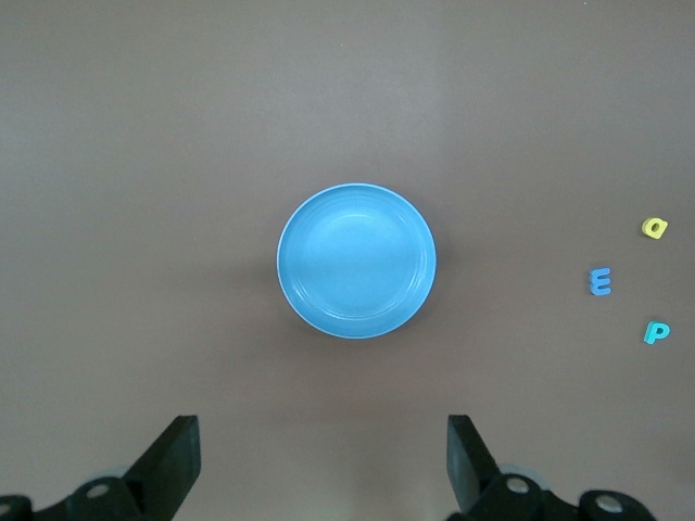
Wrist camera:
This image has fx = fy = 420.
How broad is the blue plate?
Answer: 19.6 cm.
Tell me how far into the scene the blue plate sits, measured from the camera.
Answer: 53.7 cm.
